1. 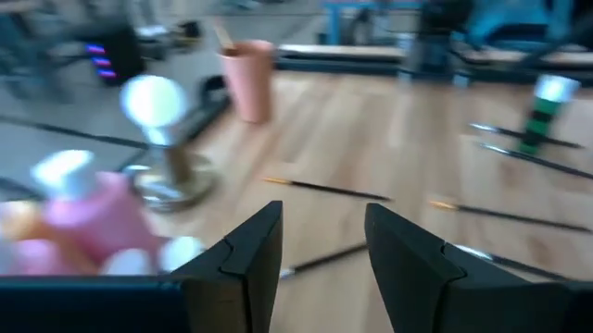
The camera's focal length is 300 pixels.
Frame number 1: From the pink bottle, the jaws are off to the right as seen in the photo.
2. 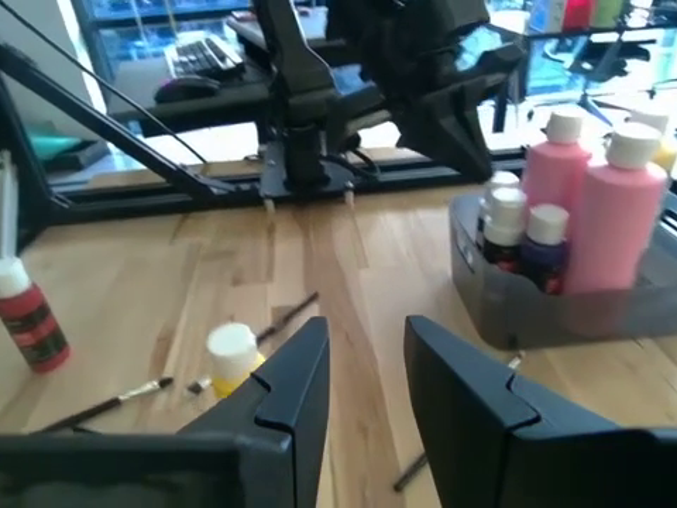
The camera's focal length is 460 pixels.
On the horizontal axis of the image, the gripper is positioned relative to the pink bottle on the left.
